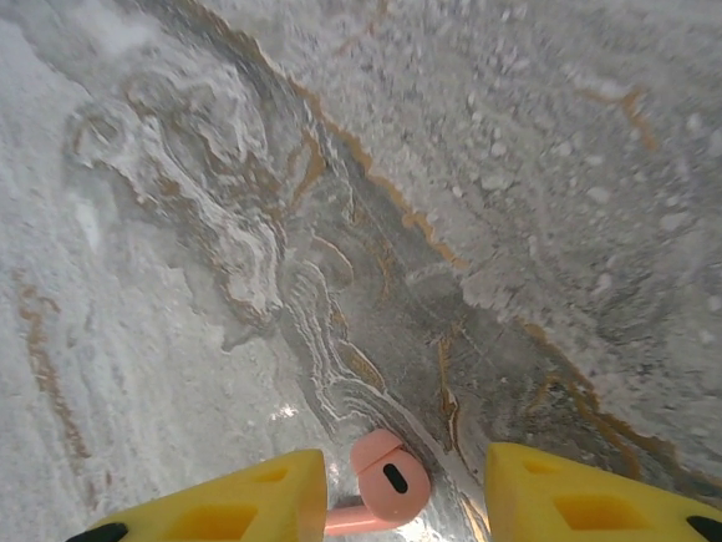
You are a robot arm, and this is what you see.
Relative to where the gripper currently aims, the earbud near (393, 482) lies 2 mm left and 14 mm down.
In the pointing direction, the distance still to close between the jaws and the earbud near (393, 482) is 9 mm.
